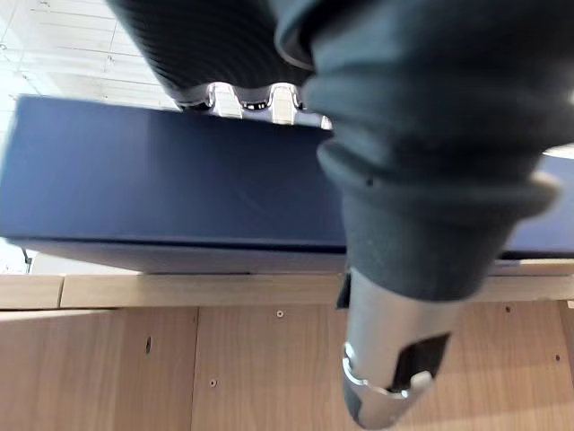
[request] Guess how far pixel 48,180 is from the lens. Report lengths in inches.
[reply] 3
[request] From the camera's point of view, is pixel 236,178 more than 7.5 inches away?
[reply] no
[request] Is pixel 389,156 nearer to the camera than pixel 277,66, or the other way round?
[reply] pixel 389,156
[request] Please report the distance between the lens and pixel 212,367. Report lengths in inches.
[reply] 13
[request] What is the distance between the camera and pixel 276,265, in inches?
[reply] 5
